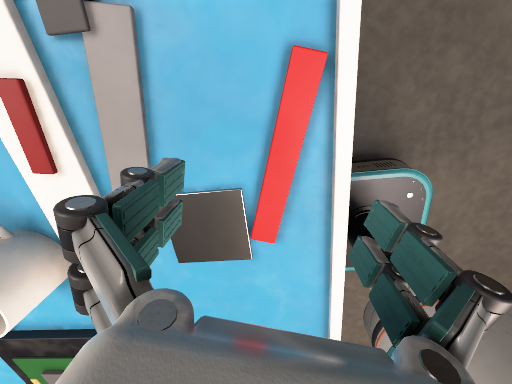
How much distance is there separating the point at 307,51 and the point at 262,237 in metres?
0.21

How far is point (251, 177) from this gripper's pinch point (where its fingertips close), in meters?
0.12

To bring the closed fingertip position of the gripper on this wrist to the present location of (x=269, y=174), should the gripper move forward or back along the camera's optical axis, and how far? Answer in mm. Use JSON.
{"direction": "forward", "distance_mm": 104}

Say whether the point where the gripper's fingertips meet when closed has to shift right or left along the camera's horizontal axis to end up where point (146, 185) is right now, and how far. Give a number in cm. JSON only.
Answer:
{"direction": "left", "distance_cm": 6.0}

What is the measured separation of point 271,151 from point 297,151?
0.092ft

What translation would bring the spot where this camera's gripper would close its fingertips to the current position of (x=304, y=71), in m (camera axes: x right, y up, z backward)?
(0.034, 0.126, -0.060)

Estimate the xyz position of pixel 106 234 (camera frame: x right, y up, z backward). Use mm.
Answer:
(-45, -13, -67)

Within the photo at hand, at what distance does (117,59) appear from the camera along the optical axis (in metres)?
0.21

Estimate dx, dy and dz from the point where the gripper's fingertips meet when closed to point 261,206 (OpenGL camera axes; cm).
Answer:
(-0.5, -0.4, -12.2)

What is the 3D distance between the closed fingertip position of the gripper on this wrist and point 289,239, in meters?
0.16

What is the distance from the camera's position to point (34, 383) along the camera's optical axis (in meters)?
0.45

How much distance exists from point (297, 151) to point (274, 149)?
0.03 m

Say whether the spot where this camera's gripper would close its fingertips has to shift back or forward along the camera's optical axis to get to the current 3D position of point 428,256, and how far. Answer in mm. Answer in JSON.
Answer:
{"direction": "back", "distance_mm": 55}

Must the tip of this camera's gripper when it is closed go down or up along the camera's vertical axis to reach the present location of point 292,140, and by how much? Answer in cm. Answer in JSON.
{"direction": "up", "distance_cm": 6.8}

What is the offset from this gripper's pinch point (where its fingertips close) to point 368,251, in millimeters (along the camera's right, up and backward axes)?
(58, -23, 12)

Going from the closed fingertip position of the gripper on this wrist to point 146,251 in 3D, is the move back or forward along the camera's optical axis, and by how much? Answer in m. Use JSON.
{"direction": "back", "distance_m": 0.040}

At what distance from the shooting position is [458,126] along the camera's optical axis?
89.2 cm

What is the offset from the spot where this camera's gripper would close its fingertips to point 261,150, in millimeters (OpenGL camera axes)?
(-5, 60, -103)

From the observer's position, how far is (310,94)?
0.706 ft

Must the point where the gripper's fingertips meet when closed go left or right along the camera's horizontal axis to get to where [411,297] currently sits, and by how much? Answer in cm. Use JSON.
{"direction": "right", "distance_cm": 6.5}
